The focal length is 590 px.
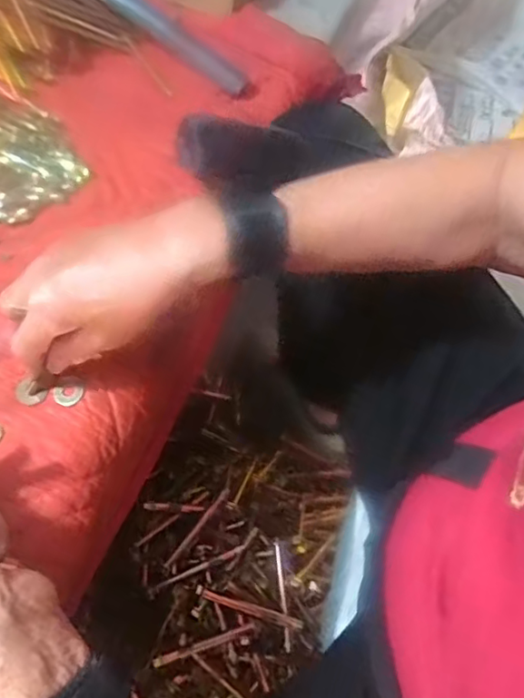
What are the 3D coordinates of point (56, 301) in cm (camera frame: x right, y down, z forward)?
(-11.5, -2.6, 31.7)

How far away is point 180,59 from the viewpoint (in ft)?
1.952

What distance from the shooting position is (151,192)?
510 millimetres

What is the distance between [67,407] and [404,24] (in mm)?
1131

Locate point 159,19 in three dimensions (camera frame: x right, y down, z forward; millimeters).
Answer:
(-103, -328, 572)

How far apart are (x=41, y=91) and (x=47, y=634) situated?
49.7 cm

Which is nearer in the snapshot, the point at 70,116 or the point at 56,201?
the point at 56,201

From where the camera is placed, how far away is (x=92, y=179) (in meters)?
0.504

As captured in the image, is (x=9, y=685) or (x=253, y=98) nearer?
(x=9, y=685)

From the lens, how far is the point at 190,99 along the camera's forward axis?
1.890ft

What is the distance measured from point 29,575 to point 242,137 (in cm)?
25.4

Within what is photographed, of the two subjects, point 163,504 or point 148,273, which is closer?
point 148,273

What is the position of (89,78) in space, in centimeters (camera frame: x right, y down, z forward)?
(-17.6, -27.5, 57.8)

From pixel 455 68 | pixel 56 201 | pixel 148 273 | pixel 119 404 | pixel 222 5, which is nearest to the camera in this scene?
pixel 148 273

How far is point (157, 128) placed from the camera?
55.1cm

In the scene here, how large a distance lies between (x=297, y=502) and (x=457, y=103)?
101.0 cm

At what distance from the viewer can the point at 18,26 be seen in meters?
0.555

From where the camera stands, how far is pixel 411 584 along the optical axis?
1.140ft

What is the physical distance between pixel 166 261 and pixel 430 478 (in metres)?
0.215

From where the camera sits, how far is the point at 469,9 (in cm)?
152.5

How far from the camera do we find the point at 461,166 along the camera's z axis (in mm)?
330

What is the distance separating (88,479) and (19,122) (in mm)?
350

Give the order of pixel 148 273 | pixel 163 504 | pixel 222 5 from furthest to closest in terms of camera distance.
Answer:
1. pixel 222 5
2. pixel 163 504
3. pixel 148 273
